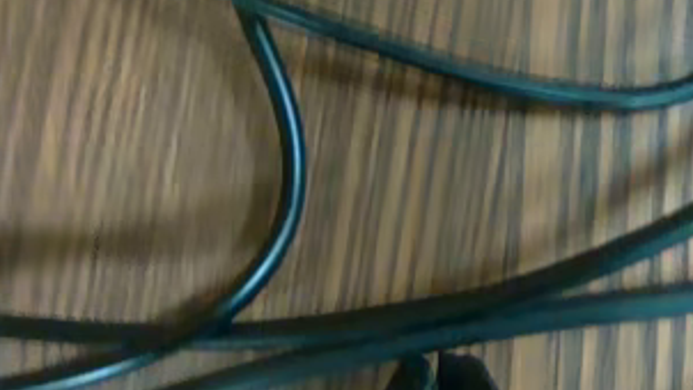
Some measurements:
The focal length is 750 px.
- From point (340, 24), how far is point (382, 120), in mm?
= 16
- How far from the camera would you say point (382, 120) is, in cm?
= 11.3
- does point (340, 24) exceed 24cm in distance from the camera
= no
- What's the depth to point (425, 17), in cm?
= 11.2
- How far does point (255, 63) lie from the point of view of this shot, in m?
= 0.114
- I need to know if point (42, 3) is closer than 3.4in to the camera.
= no
